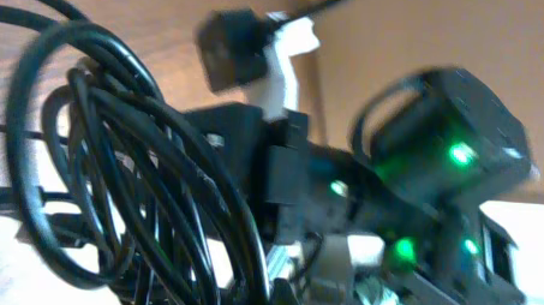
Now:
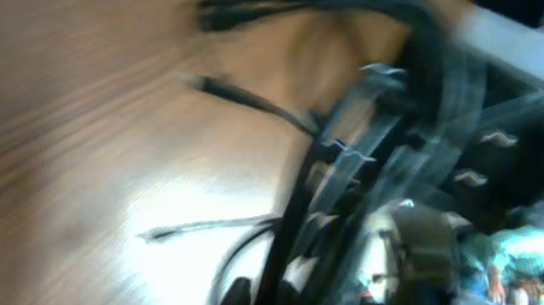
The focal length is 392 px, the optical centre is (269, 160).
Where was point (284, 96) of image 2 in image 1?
hidden
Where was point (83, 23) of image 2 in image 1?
out of view
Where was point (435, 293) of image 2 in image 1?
out of view
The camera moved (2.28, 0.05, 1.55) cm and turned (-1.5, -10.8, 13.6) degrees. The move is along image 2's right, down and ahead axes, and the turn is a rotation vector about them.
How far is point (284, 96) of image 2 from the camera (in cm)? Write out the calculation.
In image 1: hidden, so can't triangulate
Depth by eye ≈ 53.5 cm
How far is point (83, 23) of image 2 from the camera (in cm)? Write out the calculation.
In image 1: out of view, so can't triangulate
Depth by eye ≈ 31.4 cm
